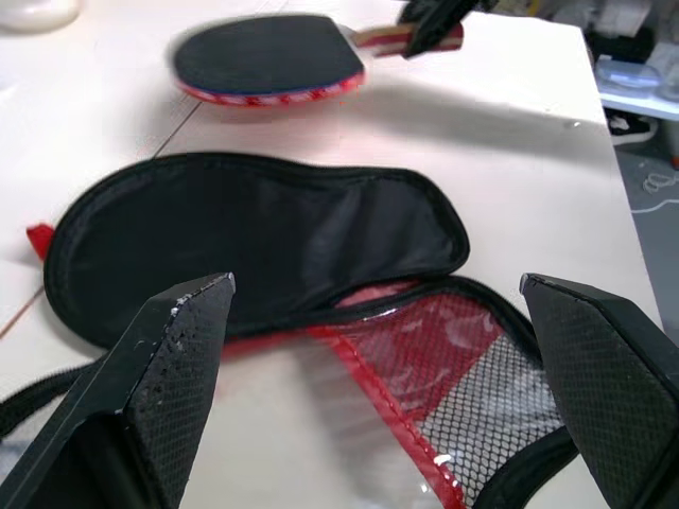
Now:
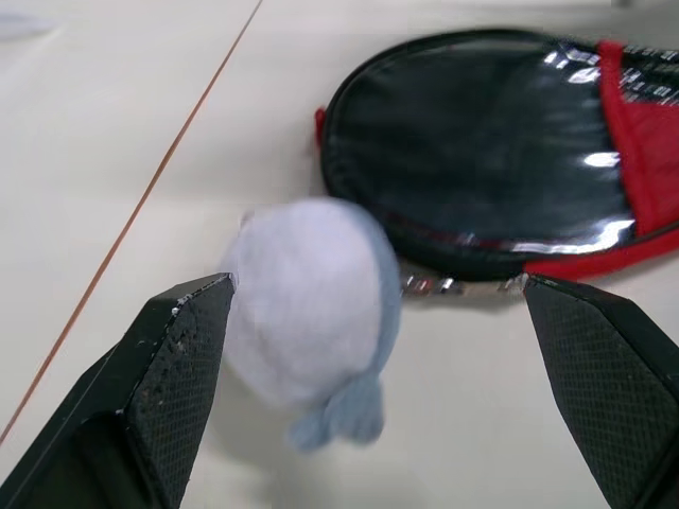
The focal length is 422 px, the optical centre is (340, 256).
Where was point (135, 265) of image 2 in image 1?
[35, 333]
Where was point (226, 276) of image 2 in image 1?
on the gripper
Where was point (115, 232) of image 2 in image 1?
[23, 298]
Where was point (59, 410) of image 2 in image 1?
on the gripper
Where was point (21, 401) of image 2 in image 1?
out of view
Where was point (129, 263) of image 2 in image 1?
[31, 330]
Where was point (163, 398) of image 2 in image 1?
on the gripper
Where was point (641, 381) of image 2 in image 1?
on the gripper
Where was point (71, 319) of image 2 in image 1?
out of view
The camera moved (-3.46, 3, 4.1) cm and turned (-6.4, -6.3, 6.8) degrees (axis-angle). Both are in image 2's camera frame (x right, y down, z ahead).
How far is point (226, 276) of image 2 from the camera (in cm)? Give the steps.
Same point in image 1: it moves with the camera, so can't triangulate
Depth ≈ 9.7 cm
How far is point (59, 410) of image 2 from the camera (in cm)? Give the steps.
Same point in image 1: it moves with the camera, so can't triangulate
Depth ≈ 5.7 cm
